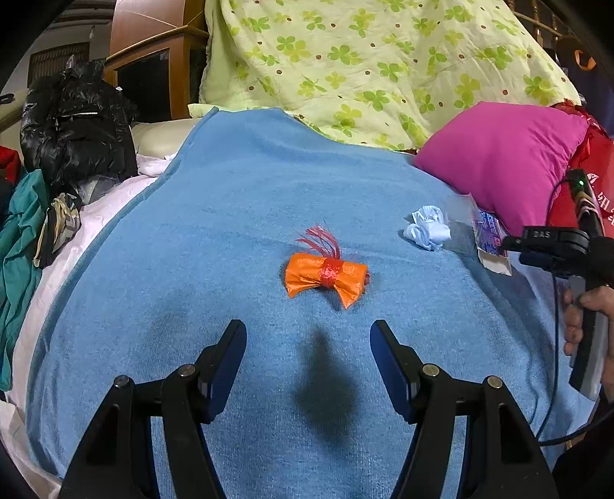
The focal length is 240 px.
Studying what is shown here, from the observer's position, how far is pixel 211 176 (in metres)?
0.375

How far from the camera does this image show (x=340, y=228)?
10.78 inches

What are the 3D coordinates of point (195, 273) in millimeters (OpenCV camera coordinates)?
(-107, 9, 210)

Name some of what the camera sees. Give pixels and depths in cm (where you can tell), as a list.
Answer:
- crumpled pale blue wad (427, 227): 23.9 cm
- green clover-print quilt (365, 65): 64.9 cm
- blue towel (238, 215): 28.3 cm
- flattened dark blue carton (489, 238): 23.8 cm
- black plastic bag (77, 123)

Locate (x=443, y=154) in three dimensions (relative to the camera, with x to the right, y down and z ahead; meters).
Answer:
(0.303, -0.240, 0.417)

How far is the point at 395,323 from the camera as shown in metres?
0.182

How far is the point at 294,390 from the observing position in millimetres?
141

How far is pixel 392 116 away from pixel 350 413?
90.6 centimetres

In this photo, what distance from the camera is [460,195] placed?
385mm

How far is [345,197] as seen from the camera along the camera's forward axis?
33.4cm

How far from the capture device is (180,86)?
0.574 m

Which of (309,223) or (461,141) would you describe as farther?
(461,141)

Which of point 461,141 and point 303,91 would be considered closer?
point 461,141

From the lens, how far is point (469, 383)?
0.067 meters

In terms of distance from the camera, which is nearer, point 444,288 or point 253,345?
point 253,345

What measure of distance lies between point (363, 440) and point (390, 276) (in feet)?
0.499

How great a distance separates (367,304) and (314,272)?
53 millimetres

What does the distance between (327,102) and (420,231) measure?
65.6cm
